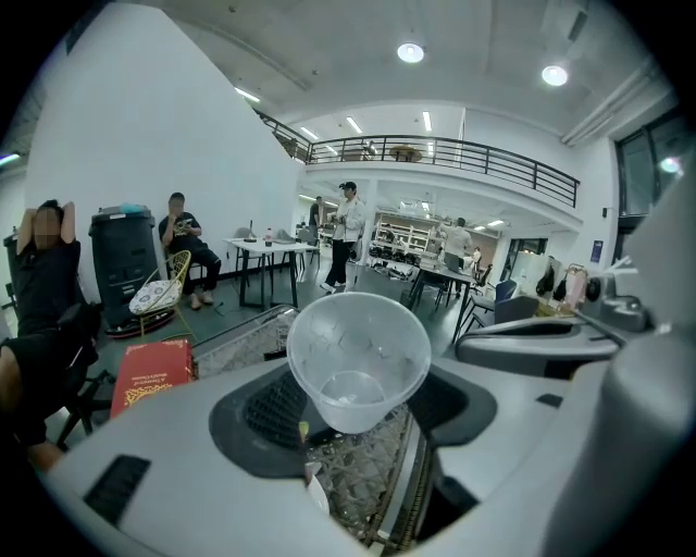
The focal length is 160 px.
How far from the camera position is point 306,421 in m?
0.235

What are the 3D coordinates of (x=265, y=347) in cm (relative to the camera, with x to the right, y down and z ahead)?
(-24.5, 20.3, 43.1)

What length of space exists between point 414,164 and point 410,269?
2.491 meters

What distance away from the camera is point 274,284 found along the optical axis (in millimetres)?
2354

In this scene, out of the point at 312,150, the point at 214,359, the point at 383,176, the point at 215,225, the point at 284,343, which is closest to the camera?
the point at 214,359

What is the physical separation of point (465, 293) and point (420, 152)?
3.983 m

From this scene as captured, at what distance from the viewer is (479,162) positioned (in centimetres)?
285.8

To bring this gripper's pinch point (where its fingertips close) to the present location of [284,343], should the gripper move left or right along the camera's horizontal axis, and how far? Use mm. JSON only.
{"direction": "left", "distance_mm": 209}

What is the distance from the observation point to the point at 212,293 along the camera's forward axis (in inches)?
68.68

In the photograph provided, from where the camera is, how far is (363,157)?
4.148m

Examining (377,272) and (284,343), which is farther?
(377,272)

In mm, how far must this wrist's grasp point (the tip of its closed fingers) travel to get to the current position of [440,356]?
1748

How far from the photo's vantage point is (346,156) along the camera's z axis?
424.5 cm

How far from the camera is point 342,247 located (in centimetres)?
237.3

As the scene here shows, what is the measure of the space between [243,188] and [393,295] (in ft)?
9.769

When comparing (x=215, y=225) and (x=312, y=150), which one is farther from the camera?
(x=312, y=150)

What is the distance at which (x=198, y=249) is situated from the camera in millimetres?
1396

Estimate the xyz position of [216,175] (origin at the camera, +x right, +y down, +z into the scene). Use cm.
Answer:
(-176.6, -137.2, 162.3)

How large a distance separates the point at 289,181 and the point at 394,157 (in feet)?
9.921

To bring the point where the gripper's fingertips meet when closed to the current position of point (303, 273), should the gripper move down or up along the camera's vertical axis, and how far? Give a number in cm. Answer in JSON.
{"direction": "up", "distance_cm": 14.7}

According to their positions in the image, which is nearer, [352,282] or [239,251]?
[239,251]

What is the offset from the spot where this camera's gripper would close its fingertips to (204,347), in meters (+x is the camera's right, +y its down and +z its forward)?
(-0.411, 0.140, 0.241)

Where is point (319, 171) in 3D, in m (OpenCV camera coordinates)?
(-0.923, -3.258, 4.437)

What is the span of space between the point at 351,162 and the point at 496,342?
4.914 m

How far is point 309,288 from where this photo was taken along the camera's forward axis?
96.22 inches

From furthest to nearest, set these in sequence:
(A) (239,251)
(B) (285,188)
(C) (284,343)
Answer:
1. (B) (285,188)
2. (A) (239,251)
3. (C) (284,343)

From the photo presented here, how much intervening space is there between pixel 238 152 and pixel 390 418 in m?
3.078
